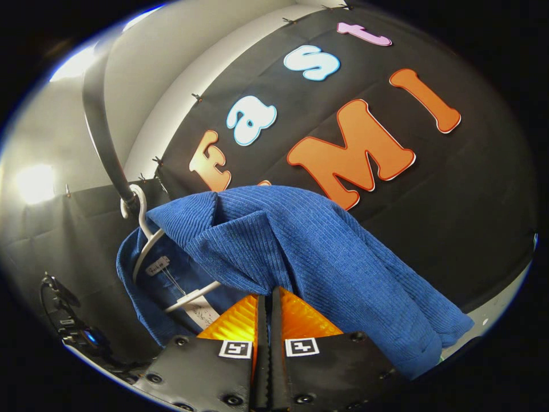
**Measure how far the surface at (239, 151) and the small tag located at (158, 266) are from each other.**
around 688 millimetres

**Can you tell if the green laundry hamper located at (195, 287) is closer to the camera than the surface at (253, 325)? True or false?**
not visible

**Camera-to-surface at (205, 282) range?**
around 212 millimetres

